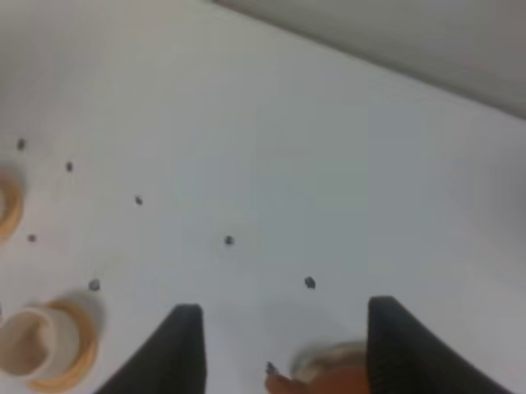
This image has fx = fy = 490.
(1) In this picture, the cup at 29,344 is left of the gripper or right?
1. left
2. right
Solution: 1
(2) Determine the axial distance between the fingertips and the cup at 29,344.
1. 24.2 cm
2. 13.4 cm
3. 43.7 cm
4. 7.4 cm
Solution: 1
